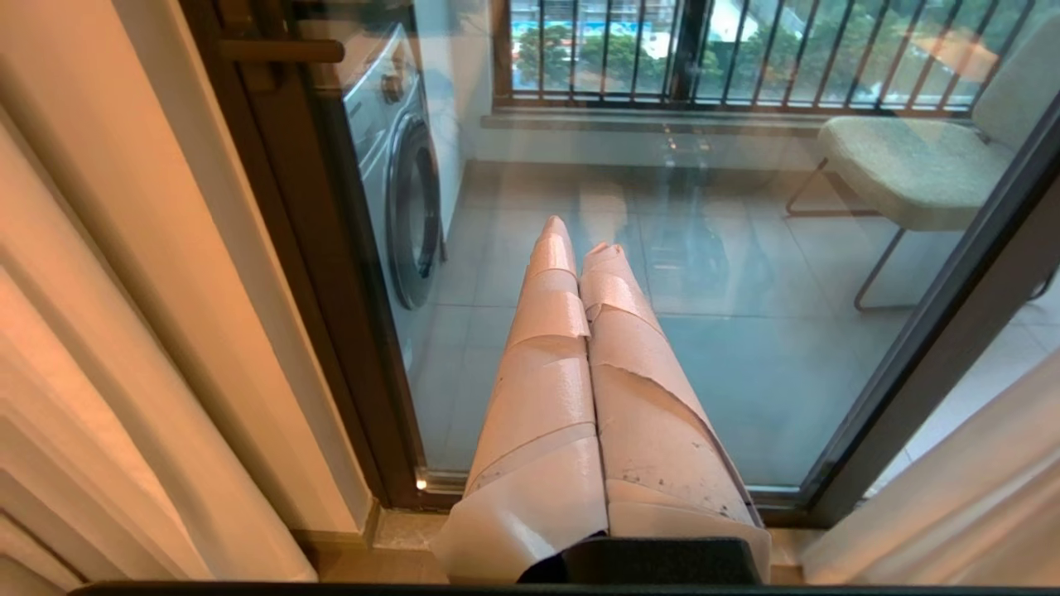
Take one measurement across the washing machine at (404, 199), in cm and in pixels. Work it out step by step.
Actual span ≈ 10.2 cm
Opposite edges: (368, 208), (439, 192)
Apparent span = sqrt((439 - 368)^2 + (208 - 192)^2) = 73 px
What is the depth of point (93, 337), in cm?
59.6
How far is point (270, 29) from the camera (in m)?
0.55
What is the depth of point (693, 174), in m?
0.66
